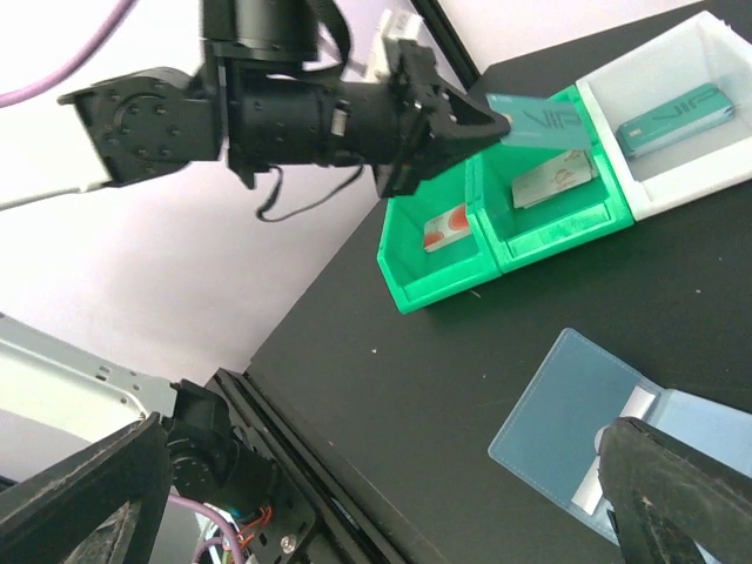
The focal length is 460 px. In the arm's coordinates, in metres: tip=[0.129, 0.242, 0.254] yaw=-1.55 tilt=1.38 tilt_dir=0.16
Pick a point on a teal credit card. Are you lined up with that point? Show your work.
Teal credit card: at (543, 125)
Going straight down, the gripper lands: below the picture
Gap right in the picture ≈ 0.077 m
Gap up in the picture ≈ 0.314 m
Picture right, in the arm's axes = (cos(yaw), sin(yaw)) = (cos(-1.55), sin(-1.55)) = (0.021, -1.000)
Picture up, in the arm's axes = (-sin(yaw), cos(yaw)) = (1.000, 0.021)
Move = gap right · picture right + gap up · picture up = 0.077 · (0.021, -1.000) + 0.314 · (1.000, 0.021) = (0.316, -0.070) m
New position = tip + move = (0.129, 0.242) + (0.316, -0.070) = (0.445, 0.172) m
Distance to move = √(0.316² + (-0.070)²) = 0.324 m
Lined up (within 0.02 m)? 0.324 ≥ 0.02, so no
